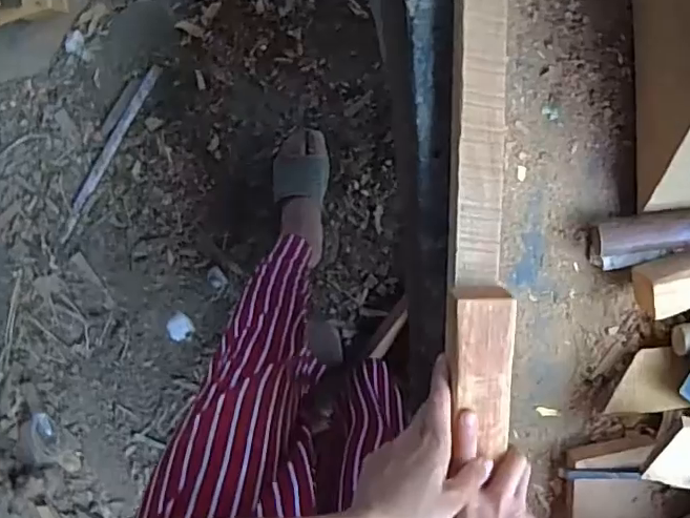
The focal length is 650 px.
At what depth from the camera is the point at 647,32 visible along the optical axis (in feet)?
1.550

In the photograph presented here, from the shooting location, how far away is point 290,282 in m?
0.909

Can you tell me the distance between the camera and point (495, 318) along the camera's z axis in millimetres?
478

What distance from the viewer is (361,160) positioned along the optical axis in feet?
3.701

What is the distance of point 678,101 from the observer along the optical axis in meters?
0.438

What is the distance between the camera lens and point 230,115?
1113mm

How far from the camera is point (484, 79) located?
1.573 ft

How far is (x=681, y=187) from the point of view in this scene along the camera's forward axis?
19.29 inches
